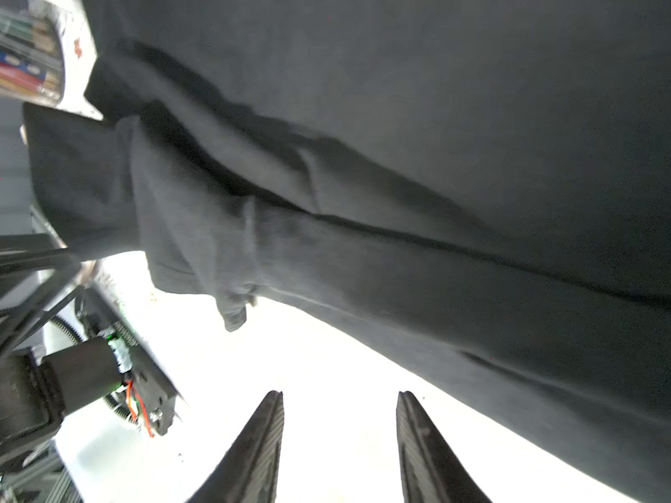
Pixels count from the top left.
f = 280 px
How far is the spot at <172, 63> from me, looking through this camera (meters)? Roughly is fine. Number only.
0.17
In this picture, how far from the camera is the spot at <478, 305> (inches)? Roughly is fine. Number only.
4
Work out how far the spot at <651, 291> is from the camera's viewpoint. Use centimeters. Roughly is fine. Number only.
9
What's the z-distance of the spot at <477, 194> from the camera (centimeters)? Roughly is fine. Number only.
11
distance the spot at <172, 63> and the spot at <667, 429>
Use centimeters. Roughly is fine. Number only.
27
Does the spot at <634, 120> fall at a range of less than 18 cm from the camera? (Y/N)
Y
